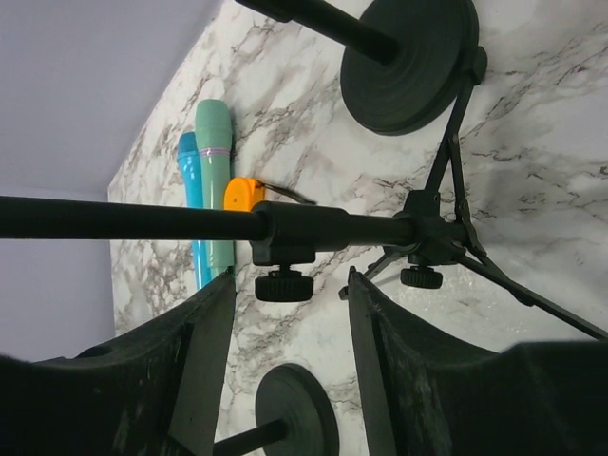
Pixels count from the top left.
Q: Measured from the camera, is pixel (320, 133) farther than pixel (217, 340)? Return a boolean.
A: true
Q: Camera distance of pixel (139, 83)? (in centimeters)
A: about 64.6 centimetres
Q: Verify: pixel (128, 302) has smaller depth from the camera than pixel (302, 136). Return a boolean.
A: false
